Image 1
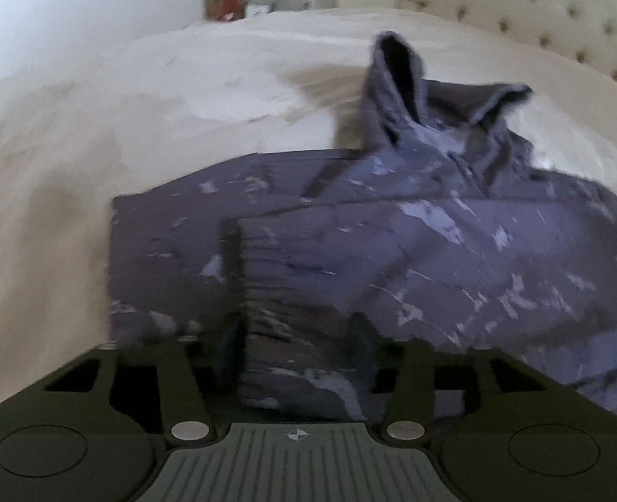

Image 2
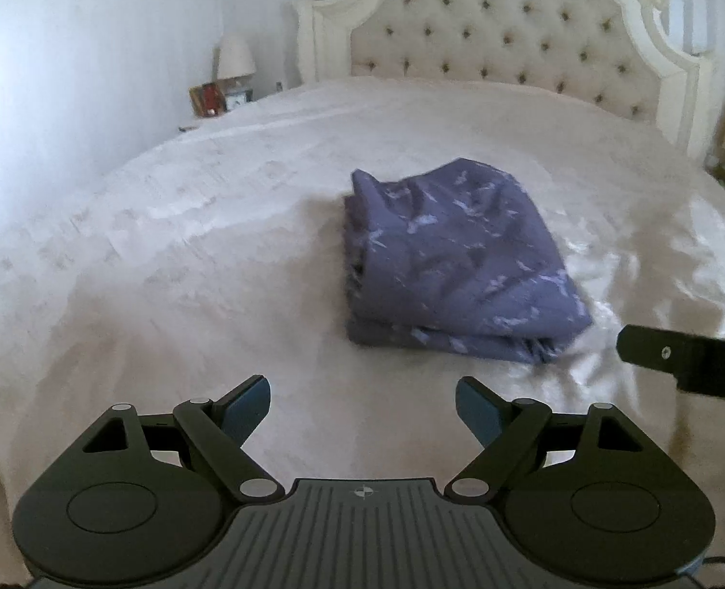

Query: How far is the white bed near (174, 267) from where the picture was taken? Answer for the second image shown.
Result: Approx. 37.9 cm.
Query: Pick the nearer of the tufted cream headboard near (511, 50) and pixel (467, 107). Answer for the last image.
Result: Pixel (467, 107).
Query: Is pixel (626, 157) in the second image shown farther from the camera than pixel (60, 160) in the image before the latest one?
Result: Yes.
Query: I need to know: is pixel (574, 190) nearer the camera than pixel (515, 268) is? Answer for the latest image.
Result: No.
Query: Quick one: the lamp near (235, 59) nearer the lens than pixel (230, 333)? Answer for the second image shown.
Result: No.
